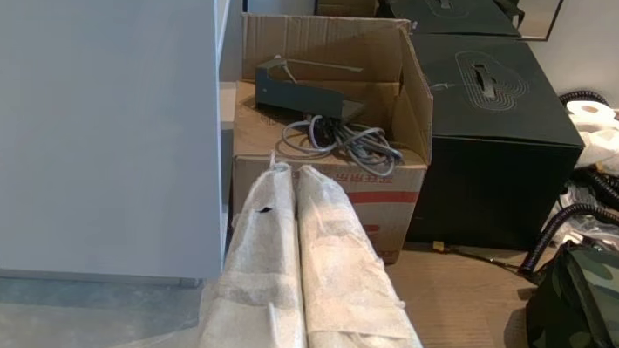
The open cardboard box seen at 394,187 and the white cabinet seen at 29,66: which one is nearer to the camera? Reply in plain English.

Comparing the open cardboard box seen at 394,187 and the white cabinet seen at 29,66, the smaller distance from the camera belongs to the white cabinet.

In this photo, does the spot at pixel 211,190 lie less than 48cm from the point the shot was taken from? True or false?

False

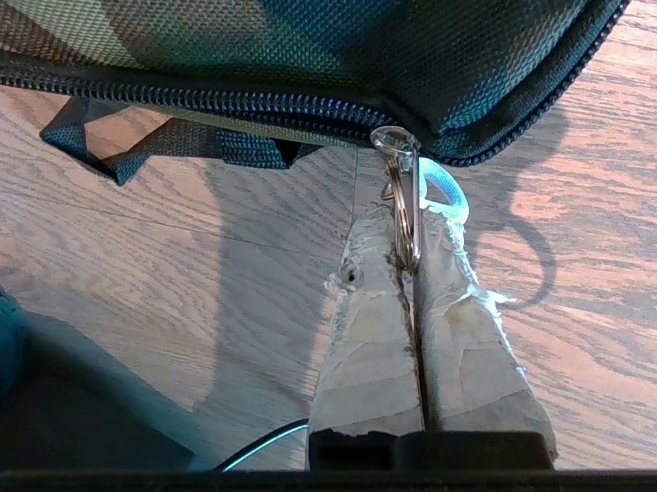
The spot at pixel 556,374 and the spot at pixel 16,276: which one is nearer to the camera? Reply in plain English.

Comparing the spot at pixel 556,374 and the spot at pixel 16,276, the smaller distance from the camera belongs to the spot at pixel 556,374.

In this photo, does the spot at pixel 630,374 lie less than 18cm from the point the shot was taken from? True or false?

False

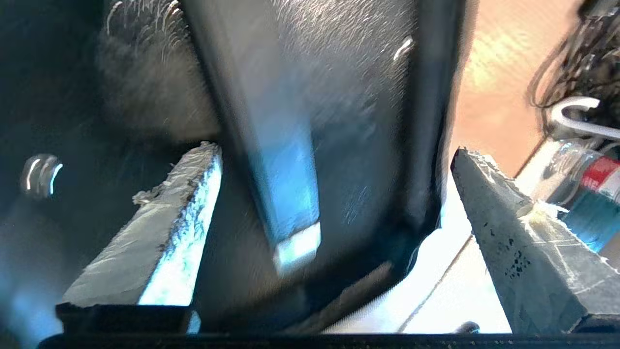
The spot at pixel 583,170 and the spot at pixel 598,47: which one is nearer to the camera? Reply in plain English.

Comparing the spot at pixel 583,170 and the spot at pixel 598,47, the smaller distance from the camera belongs to the spot at pixel 598,47.

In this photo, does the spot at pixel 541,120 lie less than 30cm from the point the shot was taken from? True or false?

False

